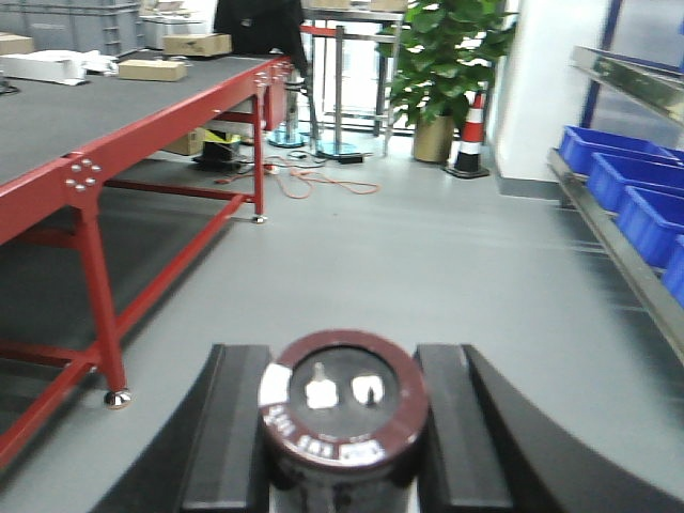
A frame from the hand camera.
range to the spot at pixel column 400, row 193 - 10.0 ft
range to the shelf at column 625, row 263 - 5.9 ft
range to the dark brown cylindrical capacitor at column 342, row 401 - 0.3 ft
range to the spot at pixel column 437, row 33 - 10.5 ft
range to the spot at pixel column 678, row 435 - 5.0 ft
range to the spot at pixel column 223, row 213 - 8.0 ft
